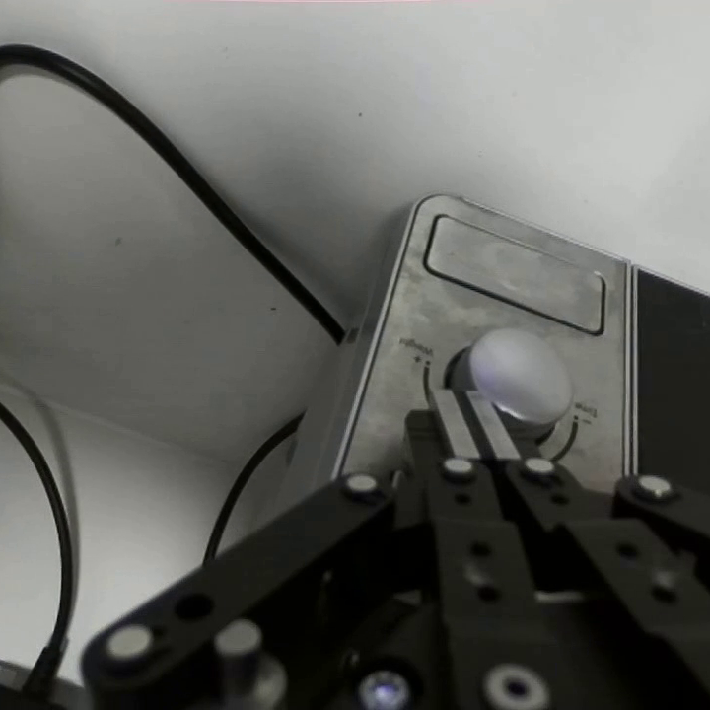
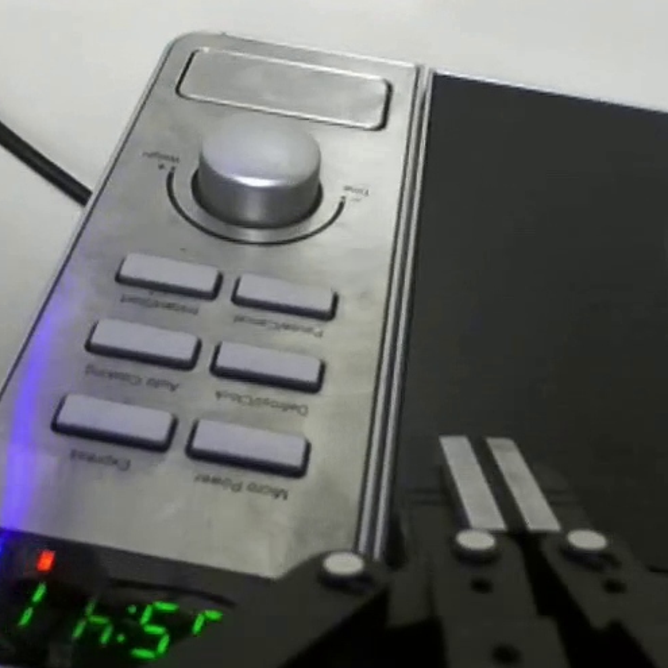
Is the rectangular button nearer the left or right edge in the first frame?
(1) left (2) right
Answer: 2
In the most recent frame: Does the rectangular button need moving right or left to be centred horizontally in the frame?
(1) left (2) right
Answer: 2
